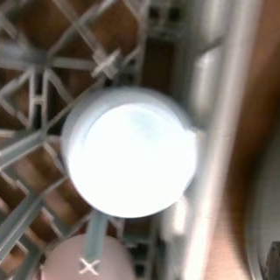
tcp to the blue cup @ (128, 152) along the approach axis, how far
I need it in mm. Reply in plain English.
About 41mm along the axis.
